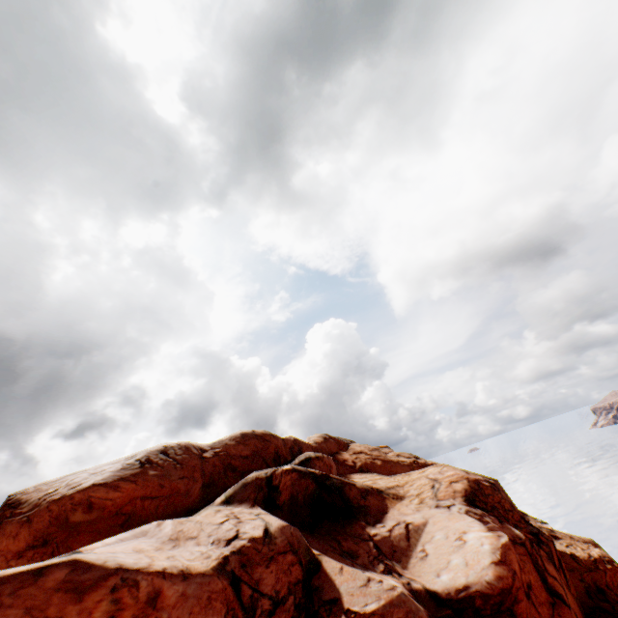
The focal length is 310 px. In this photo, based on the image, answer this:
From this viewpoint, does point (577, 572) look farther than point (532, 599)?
Yes

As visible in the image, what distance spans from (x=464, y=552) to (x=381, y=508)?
654cm

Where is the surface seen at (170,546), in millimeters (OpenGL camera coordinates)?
(-6278, -10741, -14000)

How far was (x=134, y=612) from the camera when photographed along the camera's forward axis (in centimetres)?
997

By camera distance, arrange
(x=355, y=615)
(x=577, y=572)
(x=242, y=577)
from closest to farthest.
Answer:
(x=355, y=615)
(x=242, y=577)
(x=577, y=572)

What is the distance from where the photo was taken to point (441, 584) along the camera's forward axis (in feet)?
46.7

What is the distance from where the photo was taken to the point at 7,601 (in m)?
8.83

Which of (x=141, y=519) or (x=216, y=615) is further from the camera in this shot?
(x=141, y=519)

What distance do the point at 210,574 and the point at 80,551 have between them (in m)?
5.95

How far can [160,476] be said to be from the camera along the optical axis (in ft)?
69.3

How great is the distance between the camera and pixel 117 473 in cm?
2016

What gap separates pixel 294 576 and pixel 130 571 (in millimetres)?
7009

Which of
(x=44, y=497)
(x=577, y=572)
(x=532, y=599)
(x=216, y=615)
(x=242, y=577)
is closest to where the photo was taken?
(x=216, y=615)

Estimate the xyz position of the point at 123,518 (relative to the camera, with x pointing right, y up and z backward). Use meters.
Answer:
(-11.30, -12.71, -18.78)

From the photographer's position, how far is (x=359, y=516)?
19781 millimetres

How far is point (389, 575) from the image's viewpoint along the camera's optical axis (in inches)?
580

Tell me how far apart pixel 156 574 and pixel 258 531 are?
5.44 metres

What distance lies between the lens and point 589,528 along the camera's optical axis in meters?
67.3

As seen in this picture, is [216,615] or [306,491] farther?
[306,491]

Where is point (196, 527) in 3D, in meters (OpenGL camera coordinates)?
(-5.66, -11.01, -15.55)

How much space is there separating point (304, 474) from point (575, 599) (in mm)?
17749

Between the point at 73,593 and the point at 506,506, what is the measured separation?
2345 cm

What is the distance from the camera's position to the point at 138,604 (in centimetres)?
1009
